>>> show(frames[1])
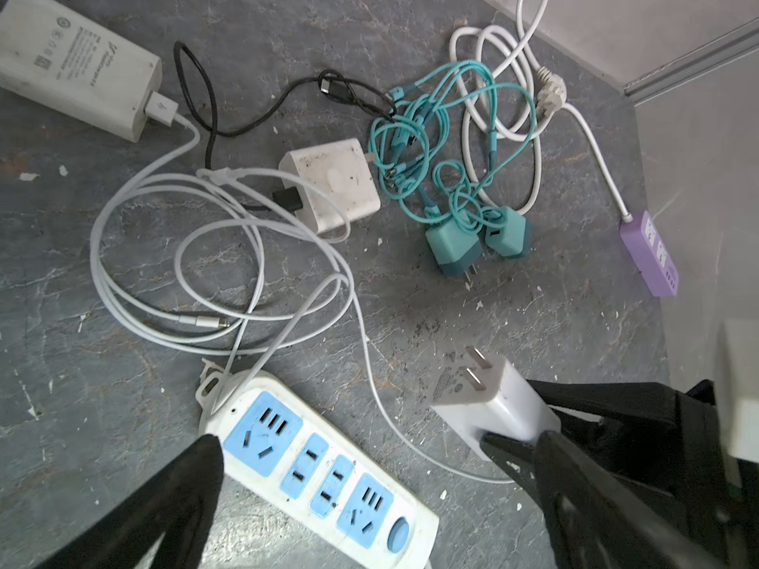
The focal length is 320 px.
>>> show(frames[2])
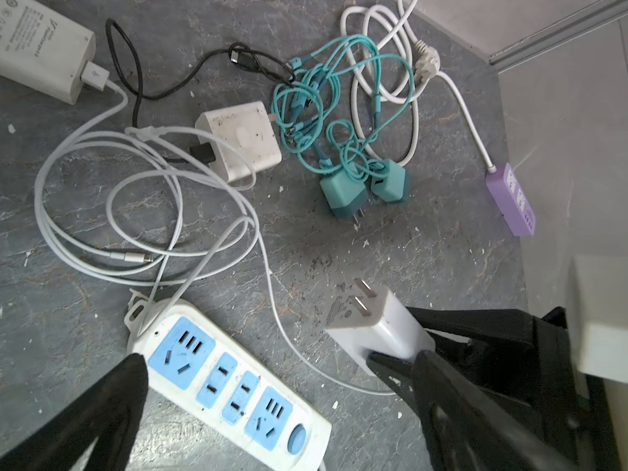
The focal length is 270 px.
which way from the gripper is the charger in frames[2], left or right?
Left
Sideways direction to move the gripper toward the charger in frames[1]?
Left
